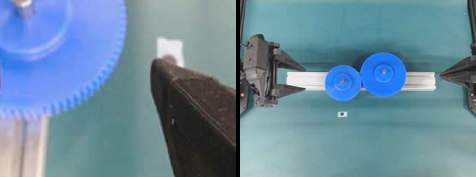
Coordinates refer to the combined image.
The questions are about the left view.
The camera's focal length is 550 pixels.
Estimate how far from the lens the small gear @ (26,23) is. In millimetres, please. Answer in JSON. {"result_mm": 306}
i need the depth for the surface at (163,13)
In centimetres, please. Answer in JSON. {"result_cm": 38.1}
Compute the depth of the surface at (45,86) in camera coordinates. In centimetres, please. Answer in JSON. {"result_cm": 30.7}
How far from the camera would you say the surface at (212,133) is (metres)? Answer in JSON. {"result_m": 0.113}
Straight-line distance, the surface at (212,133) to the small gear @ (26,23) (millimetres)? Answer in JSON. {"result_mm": 211}
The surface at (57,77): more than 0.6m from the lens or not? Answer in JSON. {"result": false}
